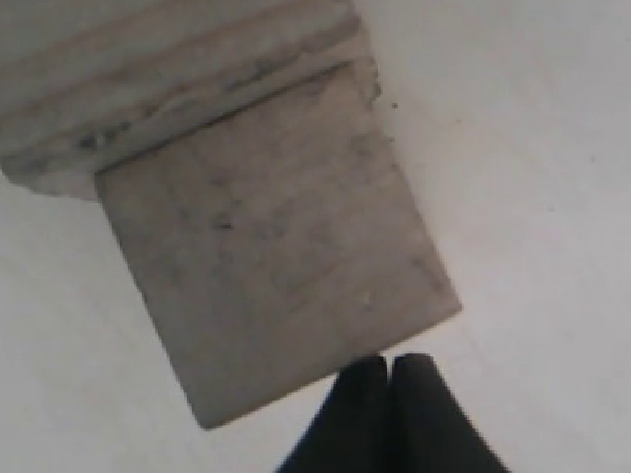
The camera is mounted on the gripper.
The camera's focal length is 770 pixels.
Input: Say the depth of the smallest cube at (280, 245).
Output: That's 4.0 in.
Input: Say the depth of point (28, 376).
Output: That's 5.9 in.
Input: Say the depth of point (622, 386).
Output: That's 5.3 in.
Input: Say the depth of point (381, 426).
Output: That's 3.8 in.
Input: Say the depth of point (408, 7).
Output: That's 5.5 in.
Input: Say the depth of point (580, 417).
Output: That's 5.4 in.
